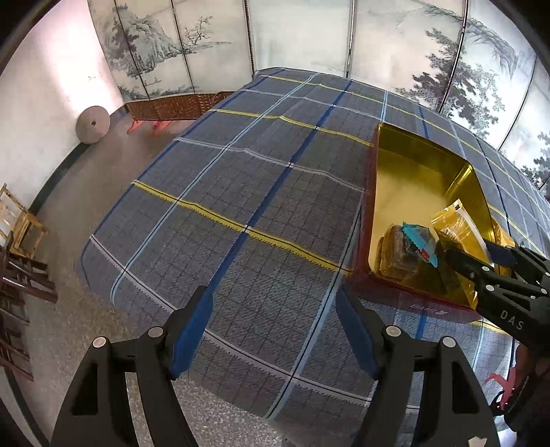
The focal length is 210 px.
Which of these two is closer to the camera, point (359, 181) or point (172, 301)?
point (172, 301)

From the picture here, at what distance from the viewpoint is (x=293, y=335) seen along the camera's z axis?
16.5 centimetres

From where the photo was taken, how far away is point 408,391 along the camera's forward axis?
4.0 centimetres

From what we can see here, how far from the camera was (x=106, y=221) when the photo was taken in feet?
0.770

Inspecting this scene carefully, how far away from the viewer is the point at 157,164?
0.286 metres

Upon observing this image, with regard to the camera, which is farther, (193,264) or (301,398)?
(193,264)

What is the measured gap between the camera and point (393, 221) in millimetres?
217

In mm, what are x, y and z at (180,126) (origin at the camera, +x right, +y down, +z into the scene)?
(-786, -904, 1499)

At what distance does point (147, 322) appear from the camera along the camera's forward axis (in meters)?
0.170

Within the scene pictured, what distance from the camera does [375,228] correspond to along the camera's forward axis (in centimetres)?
21.4

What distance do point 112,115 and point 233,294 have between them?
3214 mm

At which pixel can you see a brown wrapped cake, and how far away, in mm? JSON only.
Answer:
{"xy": [395, 251], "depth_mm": 174}

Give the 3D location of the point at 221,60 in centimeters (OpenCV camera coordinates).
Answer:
(-29.8, -98.8, 87.9)

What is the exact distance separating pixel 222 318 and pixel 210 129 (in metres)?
0.304

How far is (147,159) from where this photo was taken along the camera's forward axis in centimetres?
133.4

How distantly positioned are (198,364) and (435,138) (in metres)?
0.543

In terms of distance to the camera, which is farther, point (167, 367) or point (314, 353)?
point (314, 353)

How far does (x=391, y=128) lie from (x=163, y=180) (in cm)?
33.6
